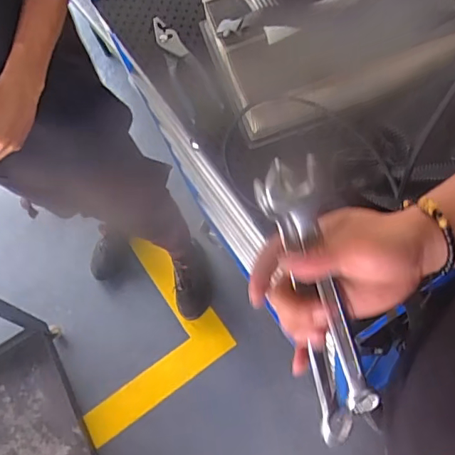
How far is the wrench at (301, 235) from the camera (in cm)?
38.6
